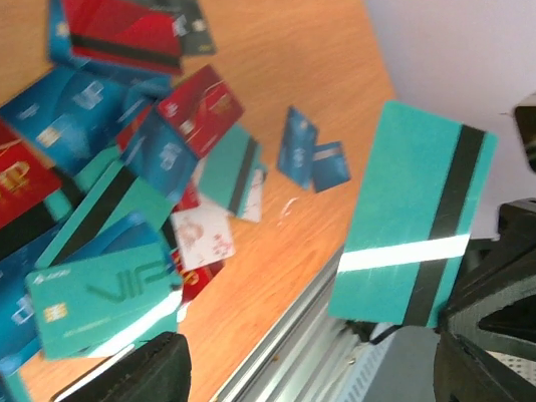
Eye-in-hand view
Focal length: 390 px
Would a hand coming straight in from the right edge of the frame pass the teal VIP card at (429, 162)'s horizontal position before reaching the blue card at (330, 172)'s?
a: yes
b: no
-> a: yes
From the camera's view, if the gripper moved a little rightward, would the space between it and the teal VIP card at (429, 162) get smaller or larger?
a: smaller
b: larger
-> a: smaller
